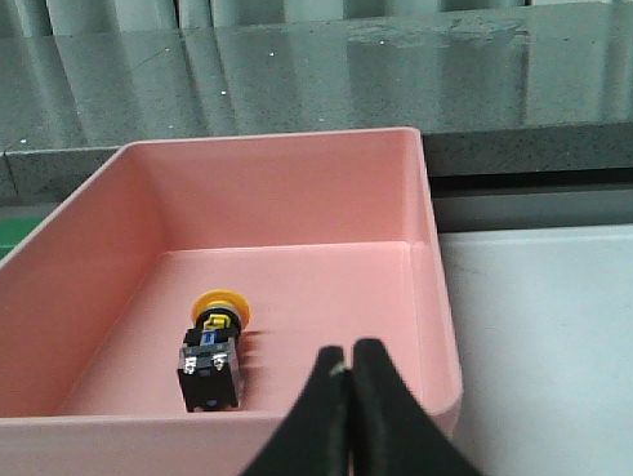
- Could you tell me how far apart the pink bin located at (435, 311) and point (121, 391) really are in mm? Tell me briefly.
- Roughly 207 mm in a straight line.
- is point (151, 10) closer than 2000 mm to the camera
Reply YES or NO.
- YES
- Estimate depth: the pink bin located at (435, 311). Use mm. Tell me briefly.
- About 308 mm from the camera.
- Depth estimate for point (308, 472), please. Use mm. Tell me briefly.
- Depth: 74 mm.
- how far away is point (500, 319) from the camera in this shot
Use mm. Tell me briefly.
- I'd estimate 434 mm.
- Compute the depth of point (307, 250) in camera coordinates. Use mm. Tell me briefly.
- Close to 537 mm.
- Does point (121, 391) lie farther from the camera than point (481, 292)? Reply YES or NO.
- NO
